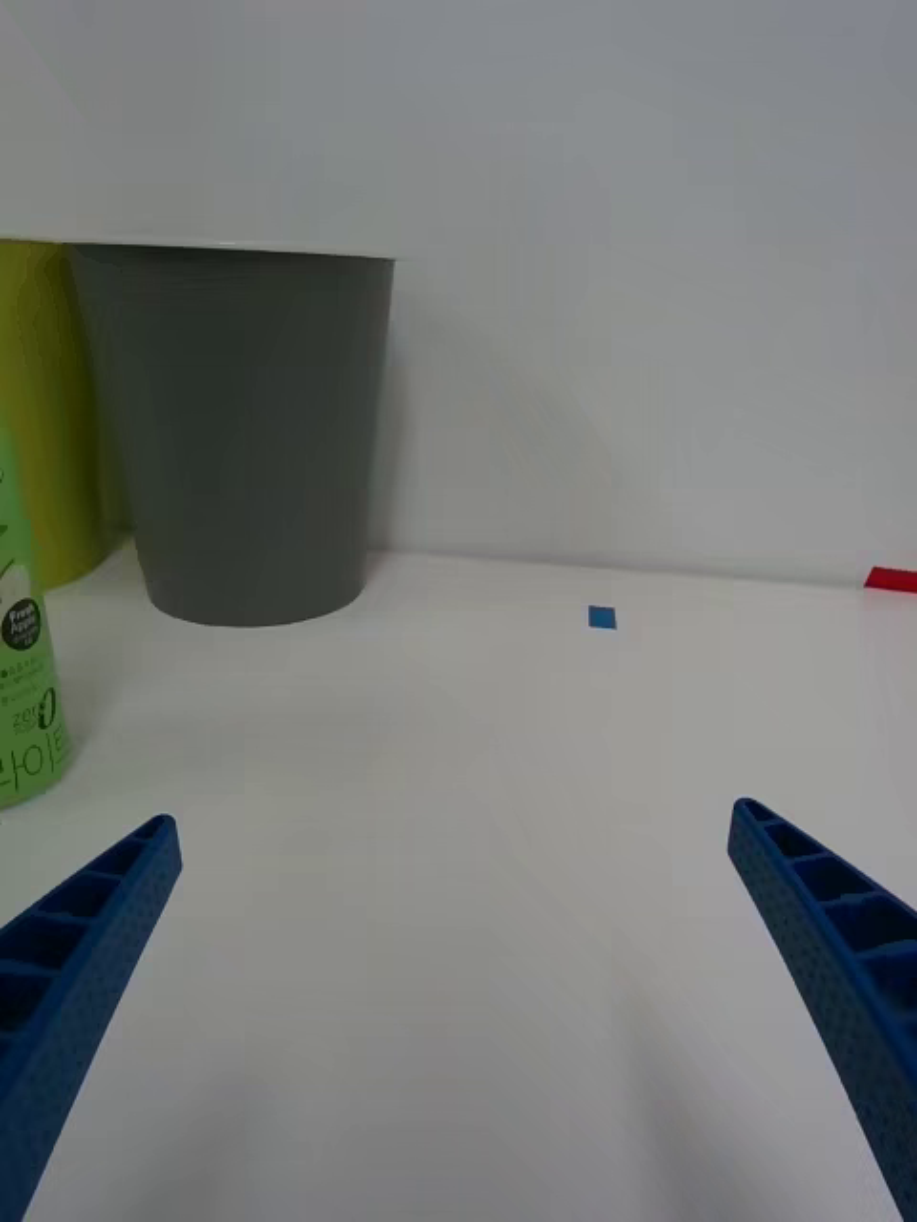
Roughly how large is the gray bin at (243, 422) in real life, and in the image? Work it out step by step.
True size ≈ 22.6 cm
Edges: (215, 622), (232, 250)
Size in pixels = √((232 - 215)² + (622 - 250)²) = 372 px
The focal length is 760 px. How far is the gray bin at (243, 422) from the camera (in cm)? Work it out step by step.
Depth = focal length · true size / size in pixels = 760 · 22.6 / 372 = 46.2 cm
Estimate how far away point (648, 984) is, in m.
0.255
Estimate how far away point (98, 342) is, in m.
0.429
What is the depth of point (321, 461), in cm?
46.7
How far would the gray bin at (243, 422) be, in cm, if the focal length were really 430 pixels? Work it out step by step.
Depth = focal length · true size / size in pixels = 430 · 22.6 / 372 = 26.1 cm
